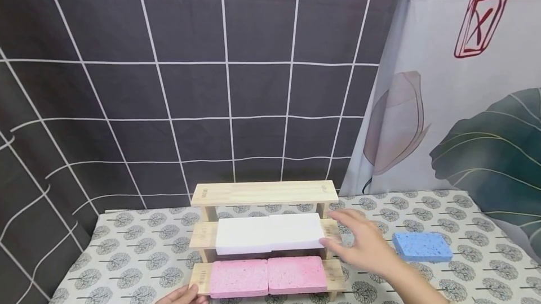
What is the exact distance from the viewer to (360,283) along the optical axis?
53.3 cm

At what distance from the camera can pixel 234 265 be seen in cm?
49.8

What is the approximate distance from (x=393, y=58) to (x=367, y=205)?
41.6cm

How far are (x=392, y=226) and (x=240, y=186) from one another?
1.334 ft

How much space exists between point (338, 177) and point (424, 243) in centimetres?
25.9

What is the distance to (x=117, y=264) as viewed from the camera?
0.571 m

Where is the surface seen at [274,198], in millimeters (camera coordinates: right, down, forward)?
(7, 107, 539)

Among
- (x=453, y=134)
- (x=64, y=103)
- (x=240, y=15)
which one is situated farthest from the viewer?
(x=453, y=134)

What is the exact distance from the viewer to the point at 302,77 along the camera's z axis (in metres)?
0.550

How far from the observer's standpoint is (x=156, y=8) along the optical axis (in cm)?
43.7

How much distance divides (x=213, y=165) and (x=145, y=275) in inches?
11.86

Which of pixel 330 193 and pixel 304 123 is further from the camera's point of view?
pixel 304 123

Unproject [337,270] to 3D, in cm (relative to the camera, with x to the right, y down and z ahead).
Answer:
(13.0, 25.6, 50.5)

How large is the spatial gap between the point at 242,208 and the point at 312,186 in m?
0.255

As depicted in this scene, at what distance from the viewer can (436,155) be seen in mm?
693

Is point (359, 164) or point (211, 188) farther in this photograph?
point (359, 164)

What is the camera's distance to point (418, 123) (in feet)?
2.056

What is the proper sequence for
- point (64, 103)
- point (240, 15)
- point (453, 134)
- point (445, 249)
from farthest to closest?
point (453, 134) > point (445, 249) > point (64, 103) > point (240, 15)

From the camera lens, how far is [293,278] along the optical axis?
18.57 inches

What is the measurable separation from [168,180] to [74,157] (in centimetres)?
20.4

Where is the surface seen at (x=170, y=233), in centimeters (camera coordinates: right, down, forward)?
(-24.9, 22.6, 65.1)

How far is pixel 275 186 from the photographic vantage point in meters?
0.572

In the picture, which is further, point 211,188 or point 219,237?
point 211,188
